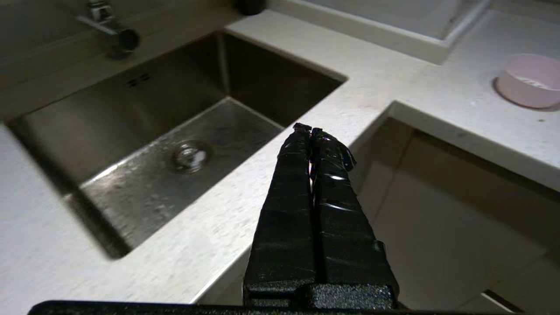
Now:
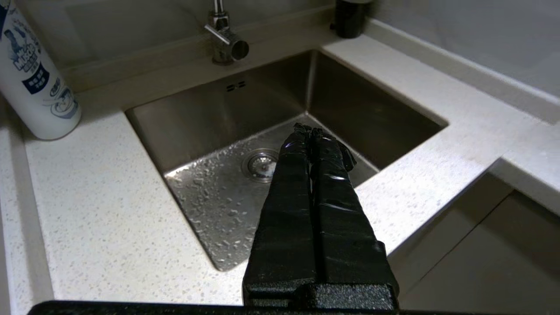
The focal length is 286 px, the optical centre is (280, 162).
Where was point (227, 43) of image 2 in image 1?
[112, 33]
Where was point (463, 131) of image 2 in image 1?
[360, 83]
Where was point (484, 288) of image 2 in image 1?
[417, 229]
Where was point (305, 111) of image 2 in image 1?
[226, 95]
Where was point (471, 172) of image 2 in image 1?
[367, 118]
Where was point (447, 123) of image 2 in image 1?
[346, 78]
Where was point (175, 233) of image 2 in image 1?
[62, 234]
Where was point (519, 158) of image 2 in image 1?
[411, 98]
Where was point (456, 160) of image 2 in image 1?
[353, 110]
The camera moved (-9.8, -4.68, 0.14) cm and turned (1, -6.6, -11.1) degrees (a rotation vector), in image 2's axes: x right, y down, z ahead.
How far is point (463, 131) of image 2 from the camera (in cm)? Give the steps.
Match in image 1: (360, 83)
Lens distortion: small
Corrected for the turn = (360, 83) rotated by (-1, 6.6, 11.1) degrees = (410, 106)
Disparity in x = 410 − 463 = -53 px
Pixels from centre = 410 − 280 = 130 px
Depth = (focal length × move right − pixels from centre × move ahead) ÷ disparity = (286 × (-9.8) − 130 × 0.14) ÷ (-53) = (-2802.8 − 18.2) ÷ (-53) = -2821 ÷ (-53) = 53.2 cm
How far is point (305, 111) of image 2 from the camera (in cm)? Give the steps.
Match in image 1: (226, 95)
Lens distortion: small
Corrected for the turn = (226, 95) rotated by (-1, 6.6, 11.1) degrees = (273, 95)
Disparity in x = 273 − 305 = -32 px
Pixels from centre = 273 − 280 = -7 px
Depth = (focal length × move right − pixels from centre × move ahead) ÷ disparity = (286 × (-9.8) − (-7) × 0.14) ÷ (-32) = (-2802.8 − (-0.98)) ÷ (-32) = -2801.82 ÷ (-32) = 87.6 cm
